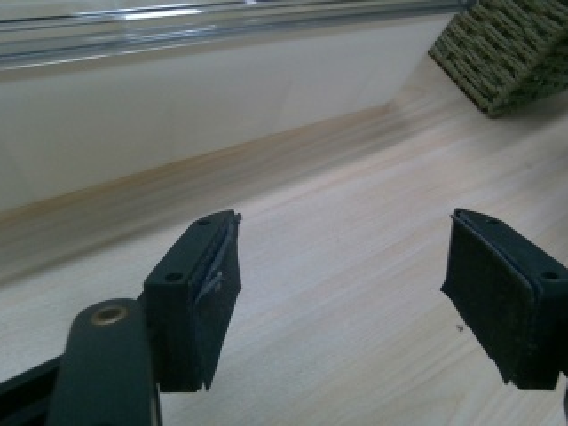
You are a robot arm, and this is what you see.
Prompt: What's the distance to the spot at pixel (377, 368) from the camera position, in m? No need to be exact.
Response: That's 0.17 metres.

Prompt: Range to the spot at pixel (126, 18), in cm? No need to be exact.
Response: 12 centimetres, roughly.

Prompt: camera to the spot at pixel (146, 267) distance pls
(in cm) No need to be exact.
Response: About 17 centimetres.

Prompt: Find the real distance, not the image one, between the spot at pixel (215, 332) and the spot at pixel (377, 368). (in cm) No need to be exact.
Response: It's about 11 centimetres.

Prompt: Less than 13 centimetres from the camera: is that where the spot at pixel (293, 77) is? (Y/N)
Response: N

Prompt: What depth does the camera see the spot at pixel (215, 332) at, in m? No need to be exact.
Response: Around 0.08 metres.

